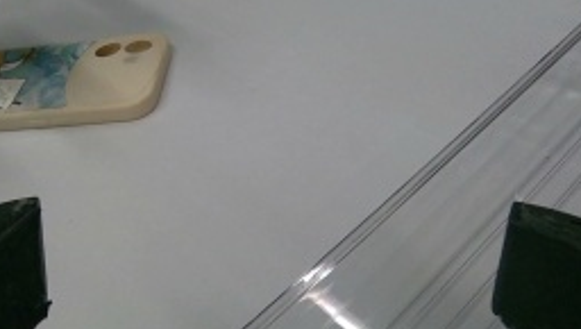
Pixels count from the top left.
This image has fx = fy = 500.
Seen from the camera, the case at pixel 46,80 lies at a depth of 29.9 centimetres.
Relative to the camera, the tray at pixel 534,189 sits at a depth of 22.6 centimetres.
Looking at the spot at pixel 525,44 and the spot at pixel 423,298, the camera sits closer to the spot at pixel 423,298.
